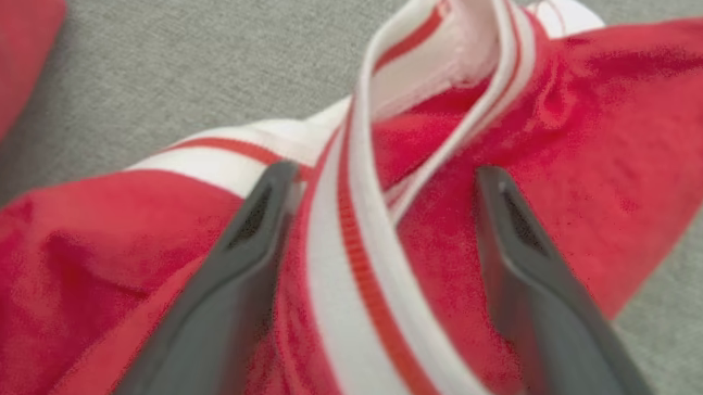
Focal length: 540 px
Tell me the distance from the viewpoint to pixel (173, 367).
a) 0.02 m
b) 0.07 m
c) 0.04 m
b) 0.07 m

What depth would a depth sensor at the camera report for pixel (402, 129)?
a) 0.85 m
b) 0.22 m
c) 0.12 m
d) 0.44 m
c) 0.12 m

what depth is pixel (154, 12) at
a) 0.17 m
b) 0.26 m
a) 0.17 m

